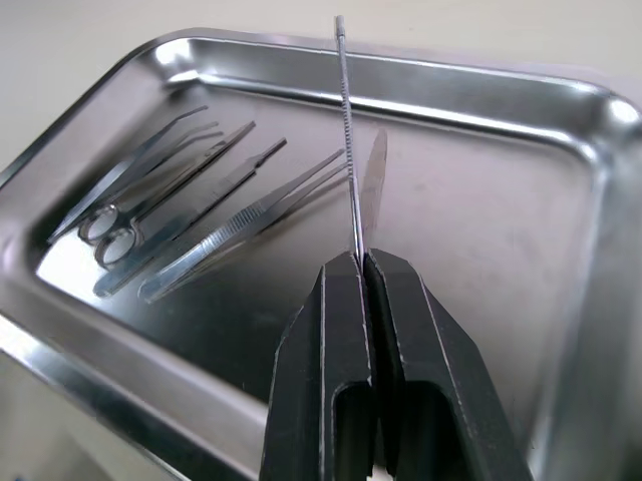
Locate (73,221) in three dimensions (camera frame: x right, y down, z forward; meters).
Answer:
(-0.124, -0.008, 0.197)

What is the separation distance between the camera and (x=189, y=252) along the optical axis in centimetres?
16.5

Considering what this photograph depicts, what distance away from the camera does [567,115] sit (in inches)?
5.73

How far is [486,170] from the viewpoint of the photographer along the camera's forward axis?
15.2cm

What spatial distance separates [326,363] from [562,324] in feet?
0.29

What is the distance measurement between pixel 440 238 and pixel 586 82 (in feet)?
0.25

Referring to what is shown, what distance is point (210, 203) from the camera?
0.18 metres

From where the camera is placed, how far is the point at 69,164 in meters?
0.21

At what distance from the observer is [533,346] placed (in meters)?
0.11

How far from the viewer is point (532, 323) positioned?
0.12 metres

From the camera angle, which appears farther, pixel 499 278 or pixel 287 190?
pixel 287 190

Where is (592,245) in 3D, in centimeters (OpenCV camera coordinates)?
(8.8, 0.2, 12.5)

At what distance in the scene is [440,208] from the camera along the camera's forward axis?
0.473 feet

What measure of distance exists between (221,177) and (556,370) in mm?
154

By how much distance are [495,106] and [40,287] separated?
0.21 m

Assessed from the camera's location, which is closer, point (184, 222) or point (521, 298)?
point (521, 298)

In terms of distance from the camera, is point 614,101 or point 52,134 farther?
point 52,134
